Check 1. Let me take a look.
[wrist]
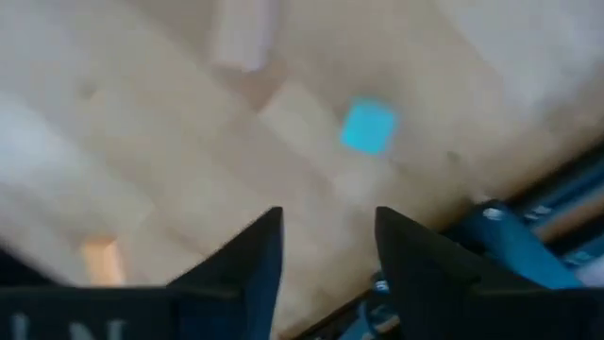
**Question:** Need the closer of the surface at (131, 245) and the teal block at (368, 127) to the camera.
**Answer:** teal block at (368, 127)

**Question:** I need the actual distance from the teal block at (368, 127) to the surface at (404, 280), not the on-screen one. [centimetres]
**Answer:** 16.1

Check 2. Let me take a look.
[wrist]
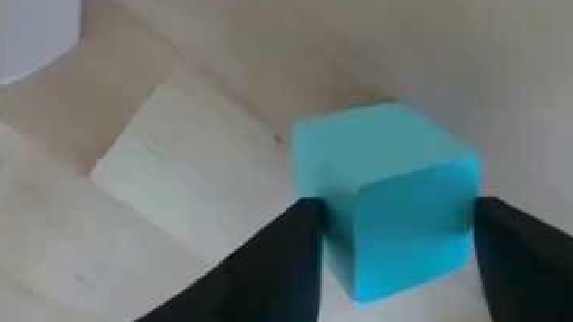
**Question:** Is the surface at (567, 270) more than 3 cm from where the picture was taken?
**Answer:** yes

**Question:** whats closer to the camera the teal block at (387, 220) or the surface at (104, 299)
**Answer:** teal block at (387, 220)

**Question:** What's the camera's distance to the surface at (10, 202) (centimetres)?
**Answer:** 16.3

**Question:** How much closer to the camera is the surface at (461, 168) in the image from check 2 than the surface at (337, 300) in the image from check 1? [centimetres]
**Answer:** 21.9

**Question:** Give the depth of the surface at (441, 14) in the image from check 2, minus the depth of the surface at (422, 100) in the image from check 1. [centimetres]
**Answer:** -10.6

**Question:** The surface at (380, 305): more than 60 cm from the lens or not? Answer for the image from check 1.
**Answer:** no

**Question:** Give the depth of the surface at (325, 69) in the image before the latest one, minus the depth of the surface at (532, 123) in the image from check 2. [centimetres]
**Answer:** 9.8

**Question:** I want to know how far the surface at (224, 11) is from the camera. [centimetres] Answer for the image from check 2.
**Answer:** 12.3

